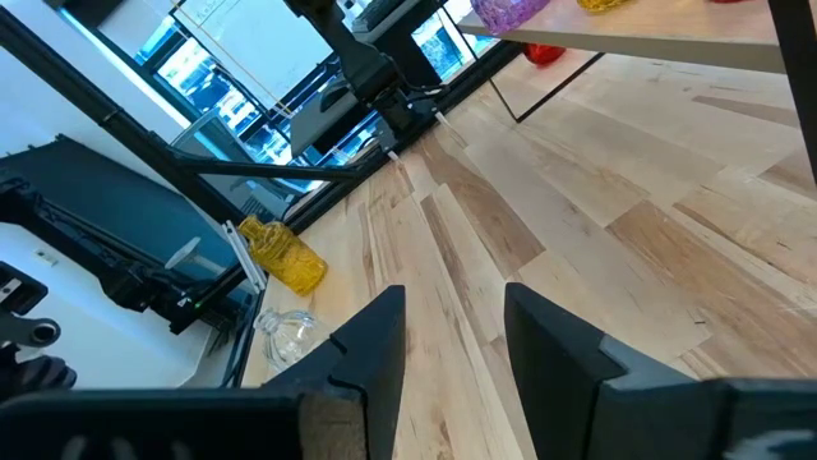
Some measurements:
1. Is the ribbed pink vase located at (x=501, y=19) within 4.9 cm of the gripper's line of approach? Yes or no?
no
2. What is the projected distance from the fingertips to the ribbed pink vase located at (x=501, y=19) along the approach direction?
28.4 cm
